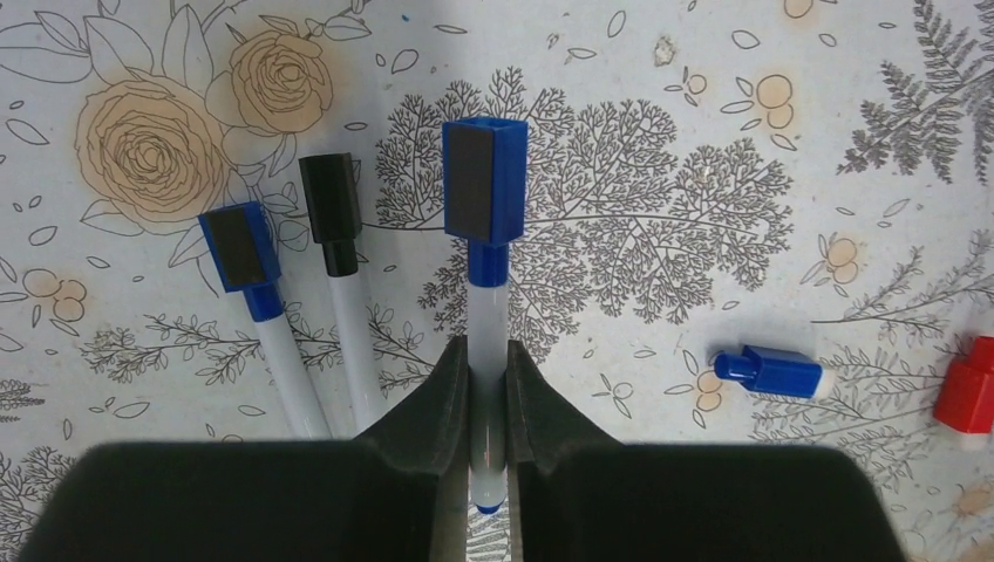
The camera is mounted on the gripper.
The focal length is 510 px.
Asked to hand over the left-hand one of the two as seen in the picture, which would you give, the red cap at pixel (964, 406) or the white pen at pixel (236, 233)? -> The white pen.
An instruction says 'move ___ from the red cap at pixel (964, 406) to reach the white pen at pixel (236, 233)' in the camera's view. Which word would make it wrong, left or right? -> Right.
